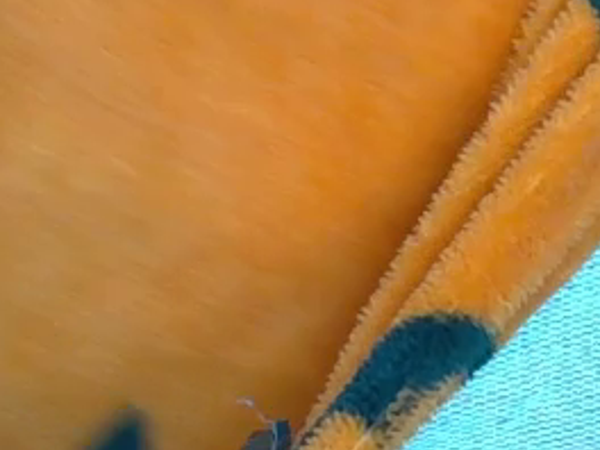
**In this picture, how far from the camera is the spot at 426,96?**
16.1 centimetres

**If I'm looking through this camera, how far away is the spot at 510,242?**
12.8 centimetres

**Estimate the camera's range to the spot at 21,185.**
15.2 centimetres

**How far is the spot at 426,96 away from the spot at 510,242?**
4.1 centimetres

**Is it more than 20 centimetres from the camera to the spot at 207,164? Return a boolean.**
false

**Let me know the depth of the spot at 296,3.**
15.8 centimetres

